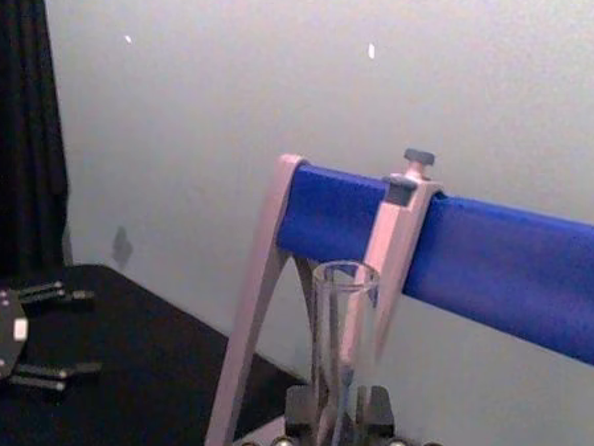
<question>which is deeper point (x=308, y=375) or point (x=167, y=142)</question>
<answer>Point (x=167, y=142)</answer>
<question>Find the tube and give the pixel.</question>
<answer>(x=341, y=363)</answer>
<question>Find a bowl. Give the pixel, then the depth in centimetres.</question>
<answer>Not in the image</answer>
